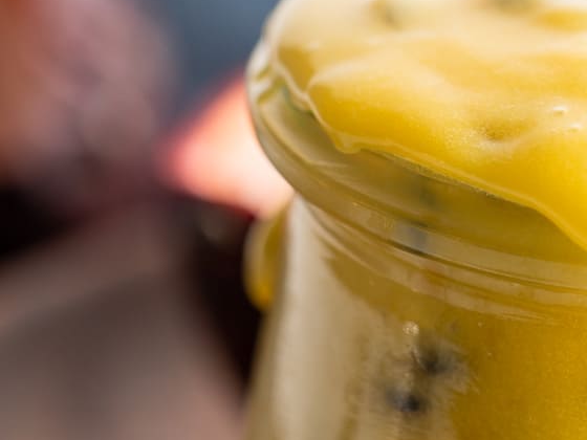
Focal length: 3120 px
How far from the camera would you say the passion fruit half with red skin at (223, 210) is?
Roughly 0.333 m
